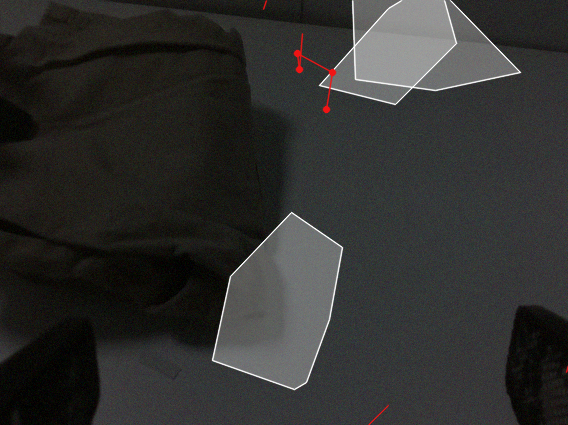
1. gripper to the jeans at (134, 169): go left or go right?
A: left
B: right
A
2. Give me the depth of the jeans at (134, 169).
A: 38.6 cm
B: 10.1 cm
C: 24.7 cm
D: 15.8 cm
A
